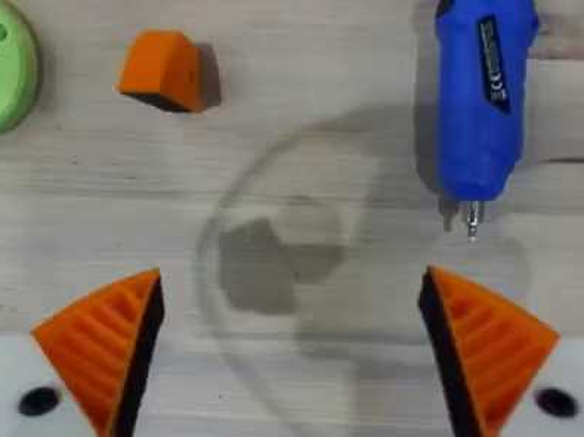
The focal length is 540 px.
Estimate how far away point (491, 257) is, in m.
0.34
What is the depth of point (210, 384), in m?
0.36
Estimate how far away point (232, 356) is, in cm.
36.0
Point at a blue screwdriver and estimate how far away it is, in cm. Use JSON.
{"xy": [484, 89], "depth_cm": 28.3}
